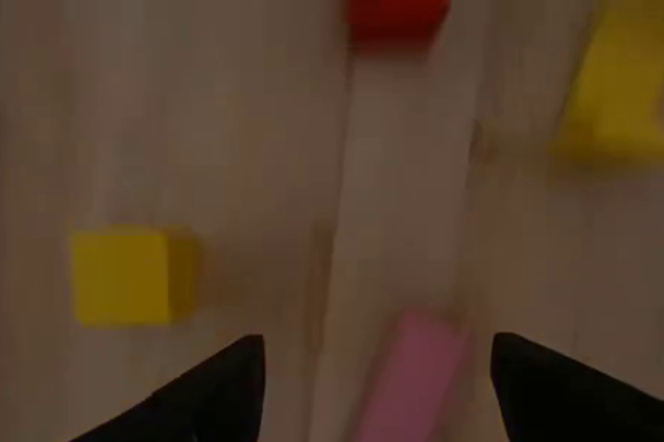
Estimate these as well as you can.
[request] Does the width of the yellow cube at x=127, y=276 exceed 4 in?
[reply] no
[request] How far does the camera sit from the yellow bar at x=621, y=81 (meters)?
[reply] The camera is 0.164 m from the yellow bar at x=621, y=81.
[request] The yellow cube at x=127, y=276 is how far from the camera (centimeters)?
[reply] About 15.3 cm from the camera.
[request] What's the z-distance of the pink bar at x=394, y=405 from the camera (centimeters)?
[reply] The depth is 17.5 cm.
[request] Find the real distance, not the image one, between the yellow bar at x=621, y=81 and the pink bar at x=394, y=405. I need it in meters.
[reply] About 0.139 m, straight-line.
